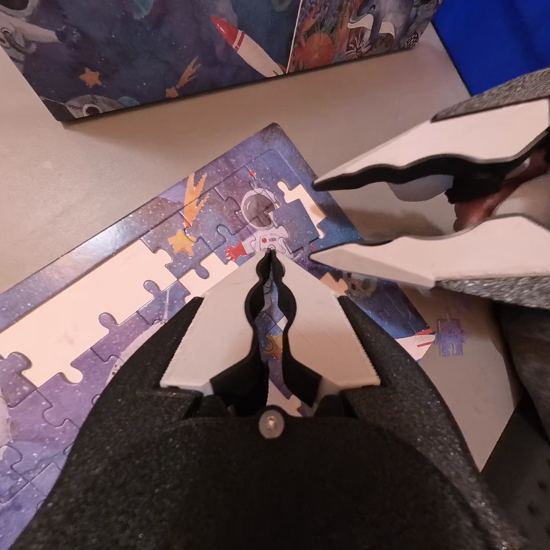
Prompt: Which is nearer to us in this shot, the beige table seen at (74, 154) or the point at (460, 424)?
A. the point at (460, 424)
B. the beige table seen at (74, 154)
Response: B.

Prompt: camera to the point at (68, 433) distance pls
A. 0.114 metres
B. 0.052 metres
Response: A.

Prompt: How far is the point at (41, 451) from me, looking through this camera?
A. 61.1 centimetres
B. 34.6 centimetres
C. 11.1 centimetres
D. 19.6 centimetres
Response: C.

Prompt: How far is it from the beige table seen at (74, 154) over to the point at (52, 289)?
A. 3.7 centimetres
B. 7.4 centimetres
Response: B.

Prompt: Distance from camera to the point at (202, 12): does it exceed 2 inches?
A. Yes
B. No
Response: A.

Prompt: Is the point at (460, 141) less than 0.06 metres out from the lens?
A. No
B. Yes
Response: A.

